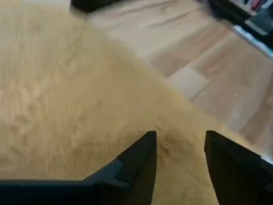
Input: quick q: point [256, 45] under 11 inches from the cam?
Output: nope
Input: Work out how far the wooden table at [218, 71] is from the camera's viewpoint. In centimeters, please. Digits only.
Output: 31.1
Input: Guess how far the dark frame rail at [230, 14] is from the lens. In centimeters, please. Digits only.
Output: 43.5
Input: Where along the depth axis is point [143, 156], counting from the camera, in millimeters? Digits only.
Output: 73
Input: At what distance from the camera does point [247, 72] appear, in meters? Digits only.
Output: 0.335
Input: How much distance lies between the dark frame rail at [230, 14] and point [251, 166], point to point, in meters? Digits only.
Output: 0.461
